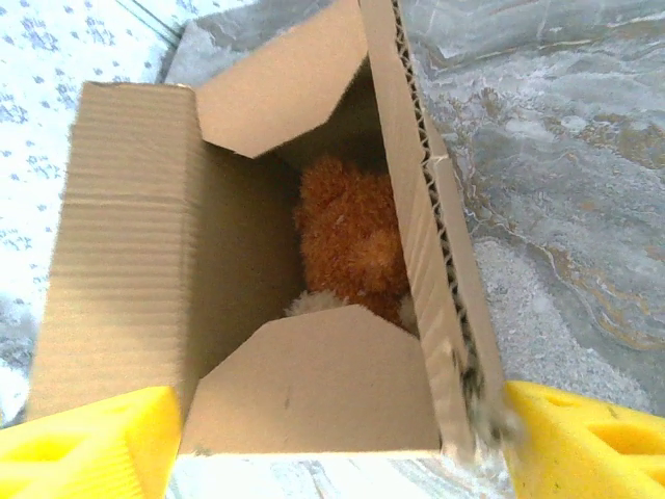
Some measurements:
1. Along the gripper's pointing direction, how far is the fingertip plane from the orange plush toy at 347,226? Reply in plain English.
The remaining forward travel before the fingers are even with the orange plush toy at 347,226 is 172 millimeters.
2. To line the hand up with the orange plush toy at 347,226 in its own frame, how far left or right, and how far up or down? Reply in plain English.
To line the gripper up with the orange plush toy at 347,226 in its own frame, it should move 8 millimeters to the right and 25 millimeters down.
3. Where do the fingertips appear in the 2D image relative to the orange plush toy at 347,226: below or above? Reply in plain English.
In the 2D image, the fingertips are below the orange plush toy at 347,226.
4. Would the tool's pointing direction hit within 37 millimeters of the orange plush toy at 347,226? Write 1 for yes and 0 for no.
1
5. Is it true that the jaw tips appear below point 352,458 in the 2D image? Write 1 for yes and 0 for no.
0.
